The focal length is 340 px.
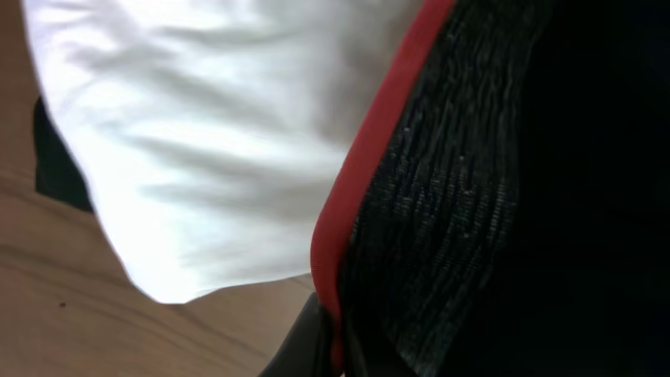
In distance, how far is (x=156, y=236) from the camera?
0.141 metres

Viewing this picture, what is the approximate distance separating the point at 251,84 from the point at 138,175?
0.188ft

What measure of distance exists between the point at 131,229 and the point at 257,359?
167 millimetres

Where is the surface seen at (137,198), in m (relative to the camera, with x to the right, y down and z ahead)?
(-0.080, 0.004, 0.136)

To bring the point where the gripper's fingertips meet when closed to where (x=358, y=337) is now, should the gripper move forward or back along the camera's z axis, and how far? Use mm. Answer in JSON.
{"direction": "back", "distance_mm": 30}

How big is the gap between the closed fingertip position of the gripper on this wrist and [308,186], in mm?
58

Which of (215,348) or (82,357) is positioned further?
(82,357)

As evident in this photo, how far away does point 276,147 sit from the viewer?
133mm

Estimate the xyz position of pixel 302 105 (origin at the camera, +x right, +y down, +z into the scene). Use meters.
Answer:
(-0.013, -0.032, 0.130)

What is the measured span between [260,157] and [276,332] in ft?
0.550

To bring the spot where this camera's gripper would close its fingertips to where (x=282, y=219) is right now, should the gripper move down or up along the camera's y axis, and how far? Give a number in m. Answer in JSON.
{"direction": "up", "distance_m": 0.021}

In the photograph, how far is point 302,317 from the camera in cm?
7.5

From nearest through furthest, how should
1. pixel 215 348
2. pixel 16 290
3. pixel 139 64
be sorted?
pixel 139 64 → pixel 215 348 → pixel 16 290

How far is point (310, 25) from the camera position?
12.5cm

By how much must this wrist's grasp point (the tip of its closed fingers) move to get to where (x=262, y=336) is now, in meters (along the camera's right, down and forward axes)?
(-0.055, 0.078, 0.160)

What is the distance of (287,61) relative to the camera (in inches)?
4.97

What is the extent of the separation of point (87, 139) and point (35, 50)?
37 millimetres

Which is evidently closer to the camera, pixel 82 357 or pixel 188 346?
pixel 188 346

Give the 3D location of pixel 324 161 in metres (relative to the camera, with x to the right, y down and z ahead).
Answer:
(-0.005, -0.011, 0.139)

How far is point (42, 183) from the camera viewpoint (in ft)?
0.645

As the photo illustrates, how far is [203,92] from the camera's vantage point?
4.97 inches

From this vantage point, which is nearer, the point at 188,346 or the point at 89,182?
the point at 89,182

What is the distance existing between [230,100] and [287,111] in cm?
2.1

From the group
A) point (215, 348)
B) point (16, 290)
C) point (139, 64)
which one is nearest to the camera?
point (139, 64)

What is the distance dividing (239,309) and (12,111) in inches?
9.24

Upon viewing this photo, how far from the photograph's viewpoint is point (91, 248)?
0.278 meters

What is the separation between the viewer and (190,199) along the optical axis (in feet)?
0.440
